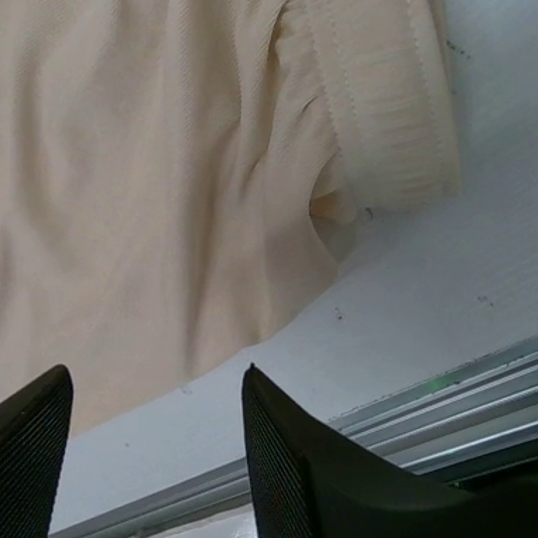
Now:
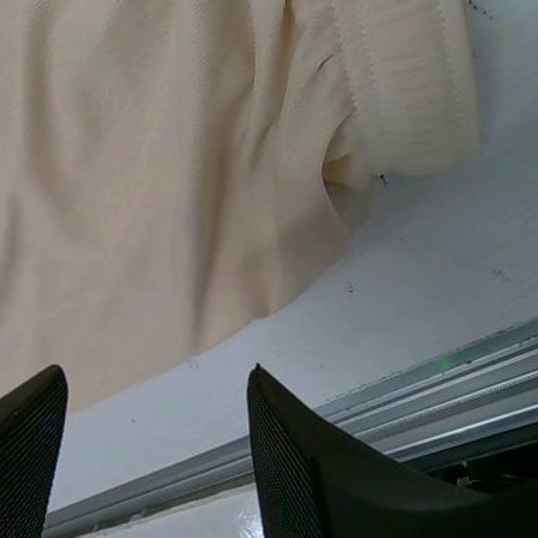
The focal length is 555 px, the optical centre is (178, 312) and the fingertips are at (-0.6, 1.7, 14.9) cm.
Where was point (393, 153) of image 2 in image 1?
[377, 189]
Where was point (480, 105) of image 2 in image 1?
[461, 139]
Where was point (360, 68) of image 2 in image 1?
[343, 110]
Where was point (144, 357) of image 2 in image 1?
[138, 383]
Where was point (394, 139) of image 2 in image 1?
[378, 176]
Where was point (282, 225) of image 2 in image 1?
[271, 255]
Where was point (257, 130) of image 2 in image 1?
[245, 166]
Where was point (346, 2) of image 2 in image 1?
[328, 46]
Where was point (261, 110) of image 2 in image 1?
[249, 147]
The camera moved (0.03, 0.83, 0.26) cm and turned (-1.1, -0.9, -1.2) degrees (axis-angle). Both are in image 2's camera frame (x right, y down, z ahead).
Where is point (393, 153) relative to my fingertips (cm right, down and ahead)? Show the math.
In image 1: (377, 189)
Lens distortion: small
Without the rotation = (377, 189) rotated by (1.1, 0.9, 1.2) degrees = (390, 181)
Parallax in y = 181 − 153 = 28 px
Pixels from centre = 181 − 312 = -131 px
Depth = (focal length × move down − pixels from centre × move ahead) / parallax = (555 × 0.83 − (-131) × 0.26) / 28 = (460.65 − (-34.06)) / 28 = 494.71 / 28 = 17.7 cm
Right of the camera = (x − centre x) × depth / focal length = (393 − 178) × 17.7 / 555 = 6.9 cm
Down from the camera = (y − centre y) × depth / focal length = (153 − 312) × 17.7 / 555 = -5.1 cm
Offset = (right, down, depth) − fingertips = (6.9, -5.1, 17.7) − (-0.6, 1.7, 14.9) = (7.5, -6.8, 2.8) cm
Between the fingers? no
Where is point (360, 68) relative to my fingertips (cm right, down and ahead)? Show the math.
In image 1: (343, 110)
Lens distortion: small
Without the rotation = (343, 110) rotated by (1.1, 0.9, 1.2) degrees = (358, 100)
Parallax in y = 100 − 68 = 32 px
Pixels from centre = 100 − 312 = -212 px
Depth = (focal length × move down − pixels from centre × move ahead) / parallax = (555 × 0.83 − (-212) × 0.26) / 32 = (460.65 − (-55.12)) / 32 = 515.77 / 32 = 16.1 cm
Right of the camera = (x − centre x) × depth / focal length = (360 − 178) × 16.1 / 555 = 5.3 cm
Down from the camera = (y − centre y) × depth / focal length = (68 − 312) × 16.1 / 555 = -7.1 cm
Offset = (right, down, depth) − fingertips = (5.3, -7.1, 16.1) − (-0.6, 1.7, 14.9) = (5.9, -8.8, 1.2) cm
Between the fingers? no
